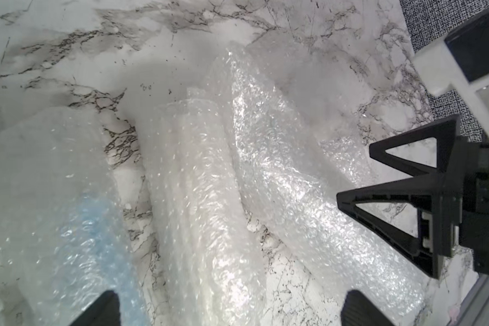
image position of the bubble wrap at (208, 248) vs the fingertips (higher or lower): higher
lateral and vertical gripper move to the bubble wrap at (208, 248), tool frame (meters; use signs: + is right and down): (-0.013, 0.056)
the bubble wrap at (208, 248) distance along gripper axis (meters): 0.078
